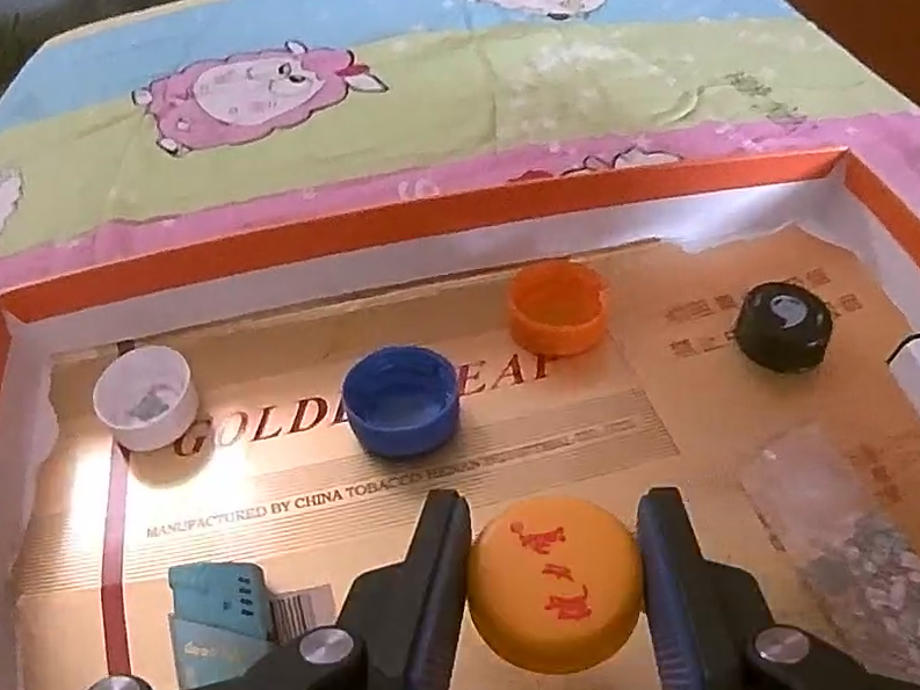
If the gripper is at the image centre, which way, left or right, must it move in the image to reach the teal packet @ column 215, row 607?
left
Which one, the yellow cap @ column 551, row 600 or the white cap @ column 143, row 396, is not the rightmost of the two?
the white cap
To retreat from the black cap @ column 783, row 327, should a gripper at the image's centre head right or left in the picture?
left
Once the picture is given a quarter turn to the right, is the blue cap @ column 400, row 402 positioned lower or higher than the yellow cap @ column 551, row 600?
higher
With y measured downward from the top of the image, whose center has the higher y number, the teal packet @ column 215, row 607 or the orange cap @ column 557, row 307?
the teal packet
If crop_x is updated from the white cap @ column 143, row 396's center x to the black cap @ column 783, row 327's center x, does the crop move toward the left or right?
right
